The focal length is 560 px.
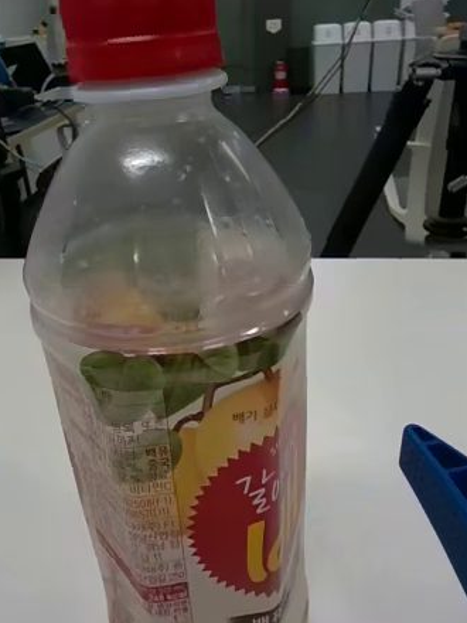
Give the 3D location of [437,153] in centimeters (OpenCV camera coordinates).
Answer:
(50.9, -39.6, 140.5)

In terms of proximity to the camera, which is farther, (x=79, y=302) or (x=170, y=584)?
(x=170, y=584)

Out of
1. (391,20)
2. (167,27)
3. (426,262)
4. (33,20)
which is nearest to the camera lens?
(167,27)

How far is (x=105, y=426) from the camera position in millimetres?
122

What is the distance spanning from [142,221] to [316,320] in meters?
0.29

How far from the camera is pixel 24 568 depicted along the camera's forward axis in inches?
8.88

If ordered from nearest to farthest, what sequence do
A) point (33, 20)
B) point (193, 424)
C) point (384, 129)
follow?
point (193, 424) < point (384, 129) < point (33, 20)

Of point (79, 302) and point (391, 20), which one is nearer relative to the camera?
point (79, 302)

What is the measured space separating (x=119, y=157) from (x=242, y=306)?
0.04 m

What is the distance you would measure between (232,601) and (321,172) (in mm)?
3585

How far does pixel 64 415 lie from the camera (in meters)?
0.14

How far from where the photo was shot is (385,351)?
0.35 metres

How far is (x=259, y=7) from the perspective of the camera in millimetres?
6155

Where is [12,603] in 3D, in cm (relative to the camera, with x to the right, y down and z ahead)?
(-8.6, 11.4, 21.2)

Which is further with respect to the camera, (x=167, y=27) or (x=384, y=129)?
(x=384, y=129)

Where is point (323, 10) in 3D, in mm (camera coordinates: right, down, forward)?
(999, -3348, 6085)

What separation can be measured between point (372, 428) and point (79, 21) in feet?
0.81

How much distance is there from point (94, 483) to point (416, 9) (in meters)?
5.84

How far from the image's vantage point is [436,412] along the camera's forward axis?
11.83 inches

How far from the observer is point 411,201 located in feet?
5.17

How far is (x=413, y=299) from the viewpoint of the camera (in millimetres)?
406

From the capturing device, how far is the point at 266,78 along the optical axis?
6.52m
